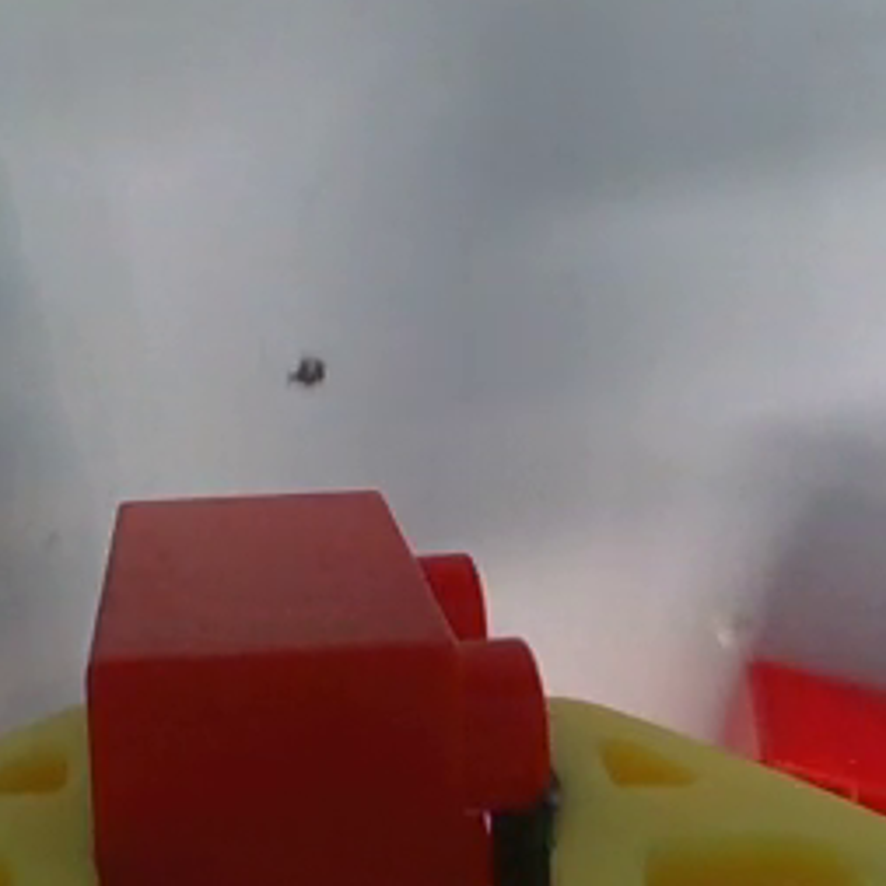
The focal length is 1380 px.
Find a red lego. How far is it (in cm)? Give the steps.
Pixel: (278, 761)
Endpoints: (92, 794), (534, 794)
Size in the image = 534 − 92 = 442 px
Real size ≈ 2.4 cm
Distance from the camera = focal length × real size / size in the image = 1380 × 2.4 / 442 = 7.5 cm
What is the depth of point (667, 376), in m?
0.135
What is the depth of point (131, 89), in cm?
14.2
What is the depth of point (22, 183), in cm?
14.4
